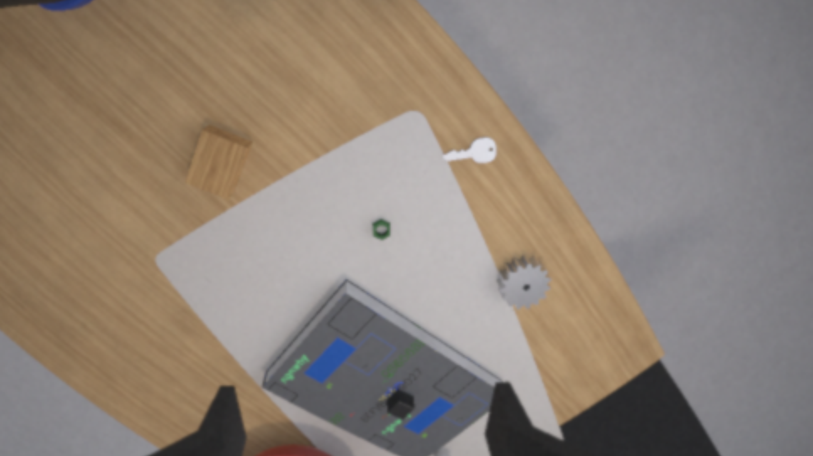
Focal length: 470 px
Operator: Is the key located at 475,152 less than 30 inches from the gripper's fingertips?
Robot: yes
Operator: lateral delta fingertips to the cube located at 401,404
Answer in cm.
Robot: 4.1 centimeters to the right
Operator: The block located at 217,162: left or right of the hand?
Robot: left
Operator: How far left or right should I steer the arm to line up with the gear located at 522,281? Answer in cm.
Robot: 15.3 centimeters to the right
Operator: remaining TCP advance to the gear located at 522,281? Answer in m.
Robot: about 0.284 meters
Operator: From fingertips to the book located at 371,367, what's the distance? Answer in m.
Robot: about 0.353 meters
